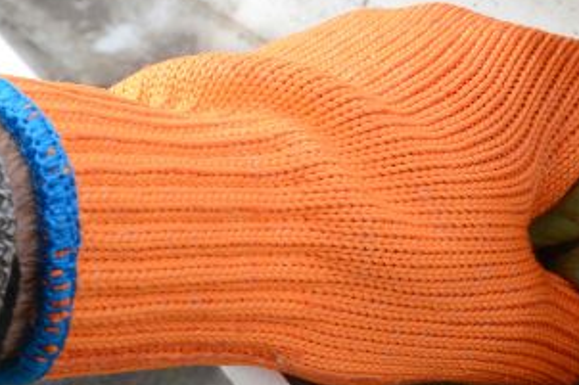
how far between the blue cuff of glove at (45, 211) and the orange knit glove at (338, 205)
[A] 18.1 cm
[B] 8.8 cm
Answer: B
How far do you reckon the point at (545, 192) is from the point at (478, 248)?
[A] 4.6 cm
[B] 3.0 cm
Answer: B
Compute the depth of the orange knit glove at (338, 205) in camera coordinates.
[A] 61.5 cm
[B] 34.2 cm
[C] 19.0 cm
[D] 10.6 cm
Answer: A
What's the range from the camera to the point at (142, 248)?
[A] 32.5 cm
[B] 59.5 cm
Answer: B
